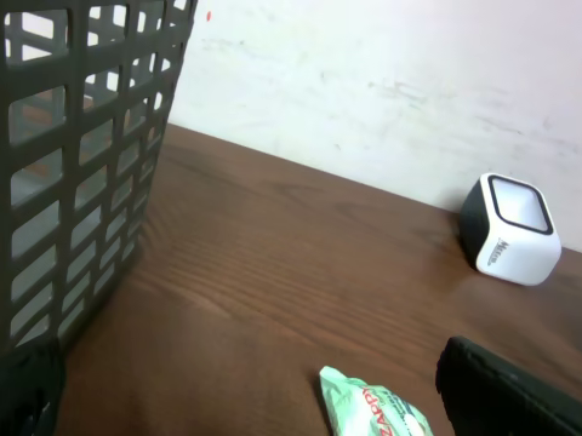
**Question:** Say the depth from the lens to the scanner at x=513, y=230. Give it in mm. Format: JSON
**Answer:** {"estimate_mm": 445}

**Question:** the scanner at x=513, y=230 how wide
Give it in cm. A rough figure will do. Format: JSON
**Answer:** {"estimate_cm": 13}

